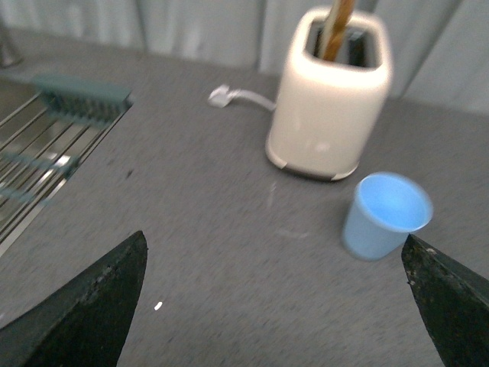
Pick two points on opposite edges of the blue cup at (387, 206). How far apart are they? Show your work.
True size: about 10.8 cm
Edge pixels: (343, 243), (415, 184)
Size in pixels = sqrt((415 - 343)^2 + (243 - 184)^2) = 93 px
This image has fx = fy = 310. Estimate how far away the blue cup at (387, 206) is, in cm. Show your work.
Depth = focal length * true size / size in pixels = 310 * 10.8 / 93 = 36.0 cm
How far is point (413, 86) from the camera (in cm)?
59.9
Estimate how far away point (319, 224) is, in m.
0.40
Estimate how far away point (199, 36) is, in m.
0.66
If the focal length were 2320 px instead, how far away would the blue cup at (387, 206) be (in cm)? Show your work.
Depth = focal length * true size / size in pixels = 2320 * 10.8 / 93 = 269.4 cm
